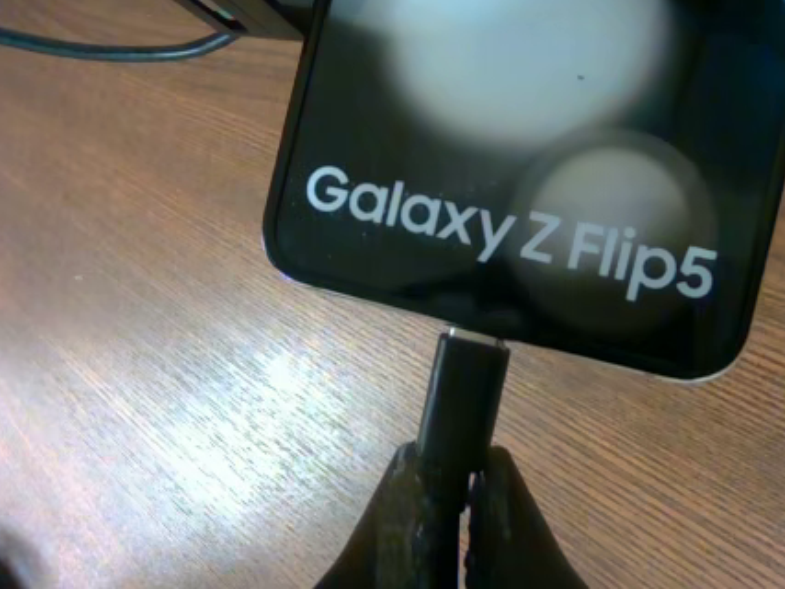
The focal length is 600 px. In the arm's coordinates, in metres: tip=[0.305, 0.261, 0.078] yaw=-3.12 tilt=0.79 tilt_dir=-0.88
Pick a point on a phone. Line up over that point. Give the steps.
Phone: pixel (550, 83)
Spot straight below the gripper: (630, 423)
Error right in the picture ≈ 0.021 m (measured parallel to the ground, though from here the point appears left of the landing spot)
Error up in the picture ≈ 0.057 m
Picture right, in the arm's axes = (cos(yaw), sin(yaw)) = (cos(-3.12), sin(-3.12)) = (-1.000, -0.022)
Picture up, in the arm's axes = (-sin(yaw), cos(yaw)) = (0.022, -1.000)
Move = error right · picture right + error up · picture up = 0.021 · (-1.000, -0.022) + 0.057 · (0.022, -1.000) = (-0.020, -0.057) m
New position = tip + move = (0.305, 0.261) + (-0.020, -0.057) = (0.285, 0.204) m
Length of the move = √((-0.020)² + (-0.057)²) = 0.060 m
Lined up before the move (within 0.02 m)? 0.060 ≥ 0.02, so no
